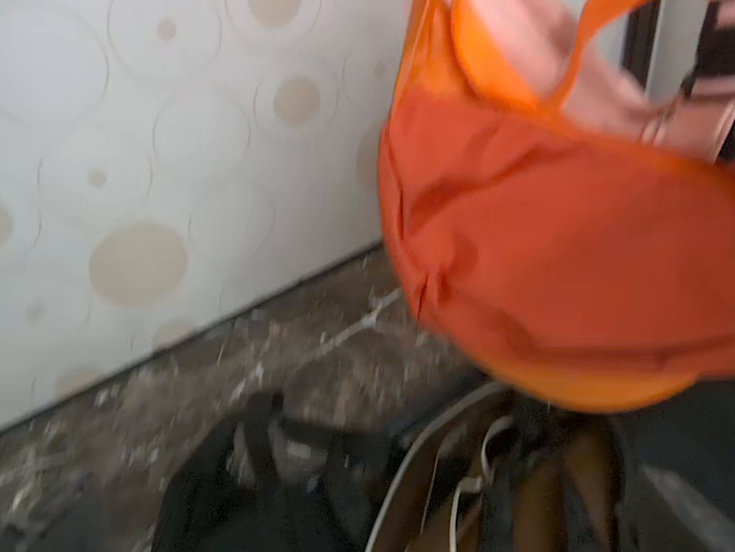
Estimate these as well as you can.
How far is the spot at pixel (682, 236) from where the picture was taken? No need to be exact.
Roughly 28 cm.
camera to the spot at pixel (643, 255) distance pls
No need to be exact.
Depth: 28 cm.
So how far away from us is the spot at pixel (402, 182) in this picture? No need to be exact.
About 27 cm from the camera.
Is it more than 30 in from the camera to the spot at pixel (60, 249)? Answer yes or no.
No.
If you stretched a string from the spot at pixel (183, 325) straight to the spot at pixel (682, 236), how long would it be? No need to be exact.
Close to 57 cm.
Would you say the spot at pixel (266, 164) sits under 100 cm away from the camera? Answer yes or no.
Yes.
